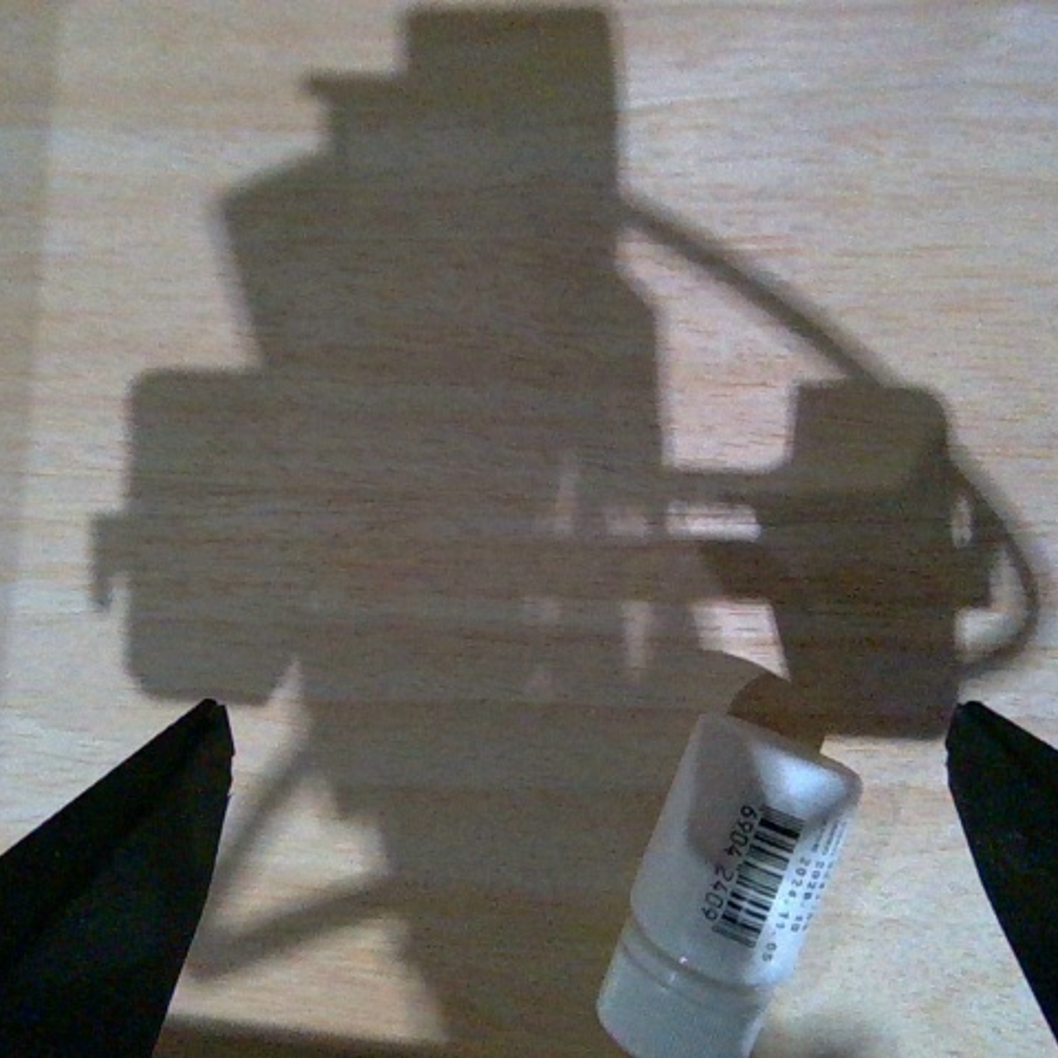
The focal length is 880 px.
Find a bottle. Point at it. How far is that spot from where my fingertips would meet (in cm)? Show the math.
Where the fingertips would meet: pixel (581, 736), depth ≈ 10.0 cm
Bottle: pixel (732, 884), depth ≈ 11.9 cm
Forward = object depth − fingertip depth = 11.9 − 10.0 = 1.9 cm
Right of the fingertips ≈ 2.2 cm
Down from the fingertips ≈ 2.4 cm
Straight-line distance = √(forward² + right² + down²) = √(1.9² + 2.2² + 2.4²) = 3.8 cm
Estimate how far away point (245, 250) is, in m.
0.16
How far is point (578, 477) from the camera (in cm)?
15.2
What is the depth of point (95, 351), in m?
0.17
